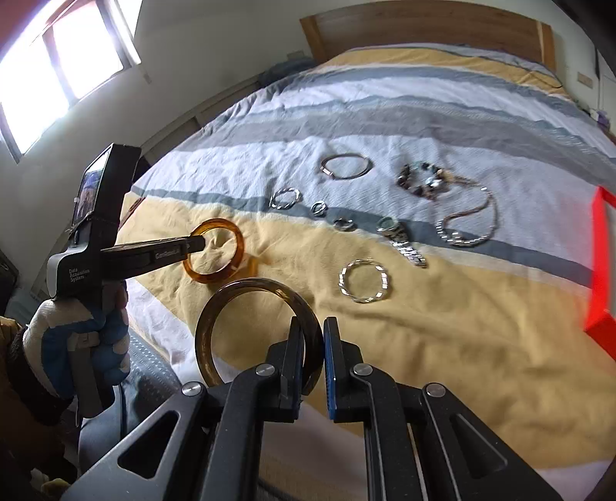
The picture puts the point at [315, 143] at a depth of 37.3 cm.
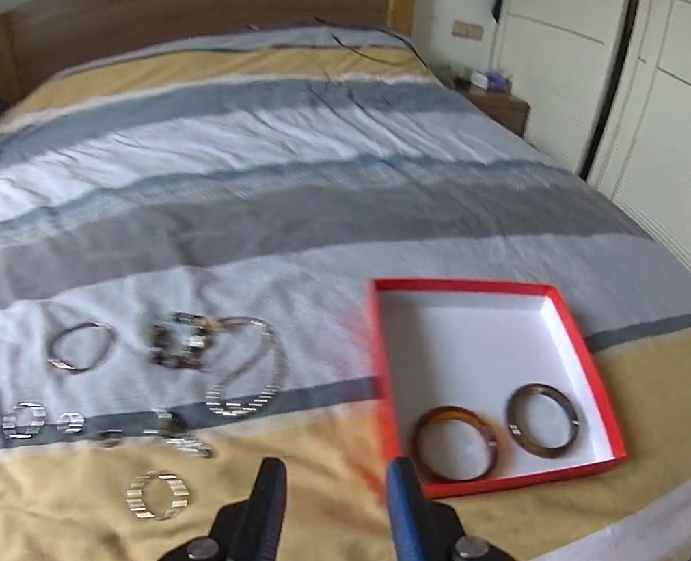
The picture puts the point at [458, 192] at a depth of 62.6 cm.
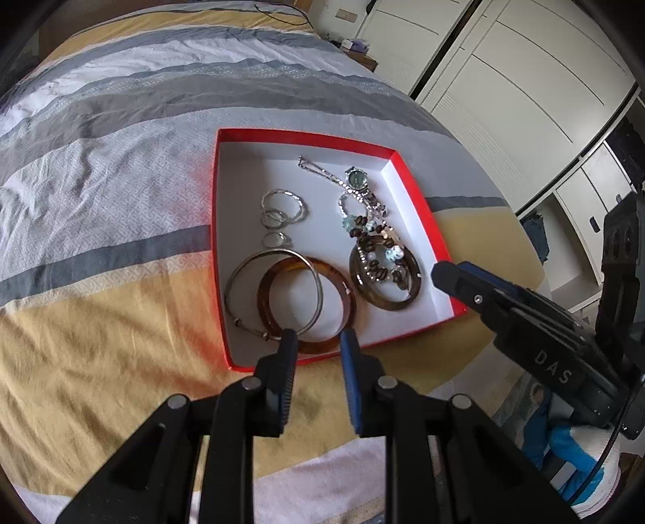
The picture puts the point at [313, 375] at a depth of 15.6 cm.
